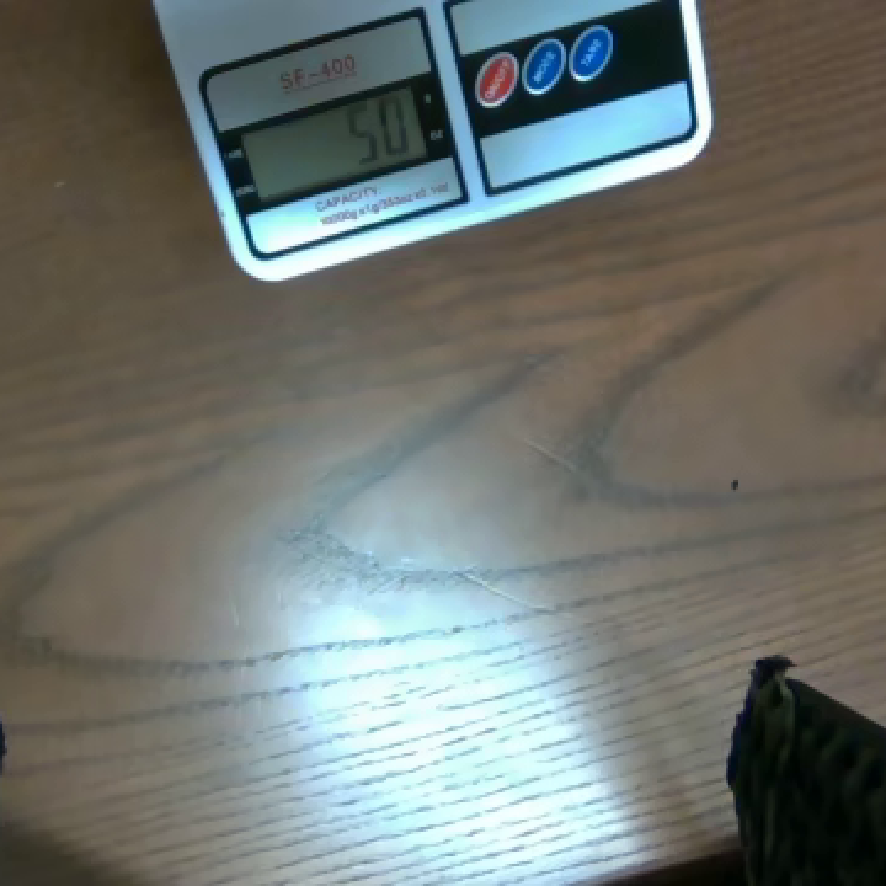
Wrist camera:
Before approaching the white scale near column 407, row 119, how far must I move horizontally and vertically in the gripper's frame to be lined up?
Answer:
Move 1.0 cm right and 5.5 cm up.
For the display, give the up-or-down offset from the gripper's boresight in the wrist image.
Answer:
The display is 4.7 cm up.
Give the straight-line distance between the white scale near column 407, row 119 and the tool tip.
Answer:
Estimated at 19.0 cm.
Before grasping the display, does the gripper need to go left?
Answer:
yes
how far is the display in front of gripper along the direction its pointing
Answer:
The display: 17.9 cm.
